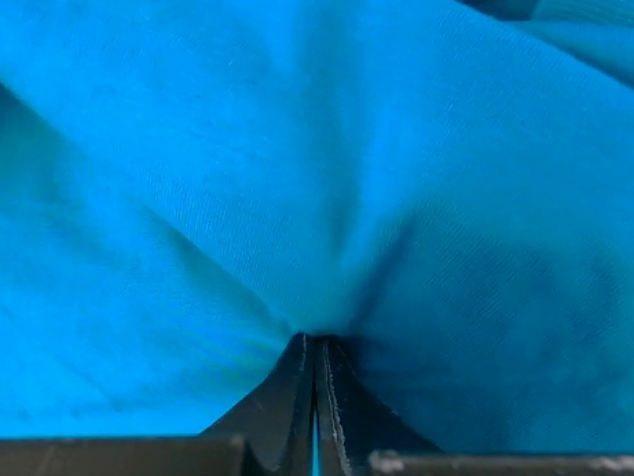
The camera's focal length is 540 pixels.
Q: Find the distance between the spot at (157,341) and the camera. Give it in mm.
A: About 137 mm
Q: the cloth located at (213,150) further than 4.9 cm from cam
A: Yes
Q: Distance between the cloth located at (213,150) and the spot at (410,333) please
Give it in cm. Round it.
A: About 6 cm
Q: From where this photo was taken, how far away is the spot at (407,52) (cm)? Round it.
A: About 10 cm
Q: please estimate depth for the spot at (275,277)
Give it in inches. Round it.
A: About 4 in
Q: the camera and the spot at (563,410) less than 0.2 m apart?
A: Yes
